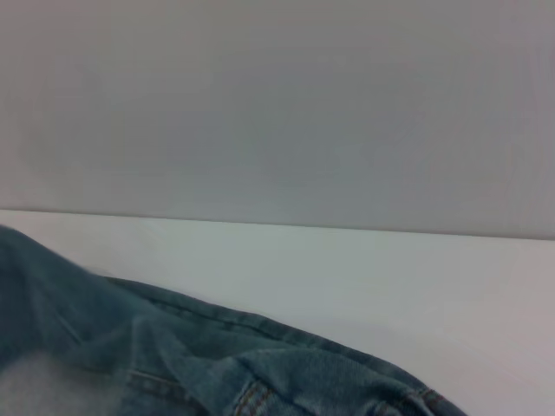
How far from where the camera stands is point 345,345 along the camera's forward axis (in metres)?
0.336

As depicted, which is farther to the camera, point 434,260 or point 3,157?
point 3,157

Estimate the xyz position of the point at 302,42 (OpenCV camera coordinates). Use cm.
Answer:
(1.2, -10.4, 32.7)

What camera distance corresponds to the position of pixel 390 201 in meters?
0.388

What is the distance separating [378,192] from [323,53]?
114mm

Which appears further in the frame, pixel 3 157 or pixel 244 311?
pixel 3 157

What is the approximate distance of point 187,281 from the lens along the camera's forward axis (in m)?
0.449

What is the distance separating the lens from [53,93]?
0.469 m

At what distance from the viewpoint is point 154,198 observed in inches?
20.85

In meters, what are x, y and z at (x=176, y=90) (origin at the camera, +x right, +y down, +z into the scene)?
(-0.082, -0.091, 0.402)

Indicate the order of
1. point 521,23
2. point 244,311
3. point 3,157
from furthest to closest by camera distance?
1. point 3,157
2. point 244,311
3. point 521,23

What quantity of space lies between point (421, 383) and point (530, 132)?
155 mm

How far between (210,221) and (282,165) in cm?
13.1

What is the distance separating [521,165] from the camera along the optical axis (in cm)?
32.2

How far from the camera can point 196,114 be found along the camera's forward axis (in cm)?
41.1

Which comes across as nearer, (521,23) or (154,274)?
(521,23)

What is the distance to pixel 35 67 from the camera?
453 millimetres

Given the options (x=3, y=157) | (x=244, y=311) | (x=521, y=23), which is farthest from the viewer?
(x=3, y=157)

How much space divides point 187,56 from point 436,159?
18.6cm

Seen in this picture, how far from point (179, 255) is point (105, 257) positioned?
0.308 feet

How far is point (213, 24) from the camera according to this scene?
0.347 metres

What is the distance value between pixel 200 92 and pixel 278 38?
0.086 m

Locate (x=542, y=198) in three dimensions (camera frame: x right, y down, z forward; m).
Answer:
(0.162, -0.007, 0.332)
